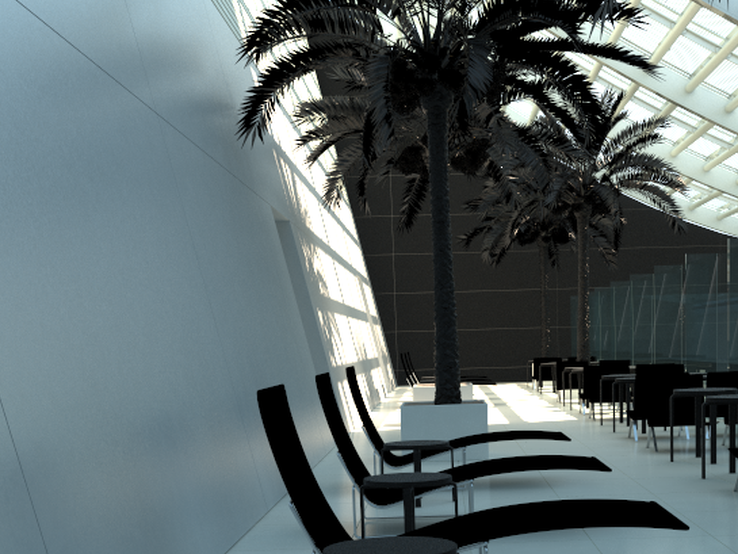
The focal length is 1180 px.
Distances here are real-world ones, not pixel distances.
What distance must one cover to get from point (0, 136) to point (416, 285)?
109ft

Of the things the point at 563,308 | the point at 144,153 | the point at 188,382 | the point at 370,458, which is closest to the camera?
the point at 188,382

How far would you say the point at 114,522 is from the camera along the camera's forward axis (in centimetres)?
567

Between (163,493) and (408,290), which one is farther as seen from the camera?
(408,290)

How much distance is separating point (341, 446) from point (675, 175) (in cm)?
2023

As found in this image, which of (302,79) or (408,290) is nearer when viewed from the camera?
(302,79)

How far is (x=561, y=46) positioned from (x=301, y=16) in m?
3.10

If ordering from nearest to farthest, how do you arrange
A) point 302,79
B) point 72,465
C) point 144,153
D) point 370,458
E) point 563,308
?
point 72,465, point 144,153, point 370,458, point 302,79, point 563,308

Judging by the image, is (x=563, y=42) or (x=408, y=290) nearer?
(x=563, y=42)

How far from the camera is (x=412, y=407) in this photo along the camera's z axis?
1344cm

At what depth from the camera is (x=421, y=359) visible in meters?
38.6

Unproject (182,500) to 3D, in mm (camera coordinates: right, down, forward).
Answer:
(-1119, 1327, 7043)

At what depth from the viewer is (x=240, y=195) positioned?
13449 mm

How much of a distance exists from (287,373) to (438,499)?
3.57 meters

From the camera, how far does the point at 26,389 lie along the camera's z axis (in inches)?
200

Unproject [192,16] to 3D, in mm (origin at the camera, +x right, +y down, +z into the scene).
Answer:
(-1868, -2731, 13692)

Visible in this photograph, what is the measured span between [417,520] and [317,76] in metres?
31.5

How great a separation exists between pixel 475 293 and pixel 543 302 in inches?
147

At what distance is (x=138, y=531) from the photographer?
6.00m

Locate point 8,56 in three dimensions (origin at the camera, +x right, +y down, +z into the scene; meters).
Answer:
(-1.77, -1.06, 6.34)

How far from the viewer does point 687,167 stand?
31862 millimetres

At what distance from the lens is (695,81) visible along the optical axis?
2504 cm

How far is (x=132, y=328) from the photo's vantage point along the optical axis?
23.3ft
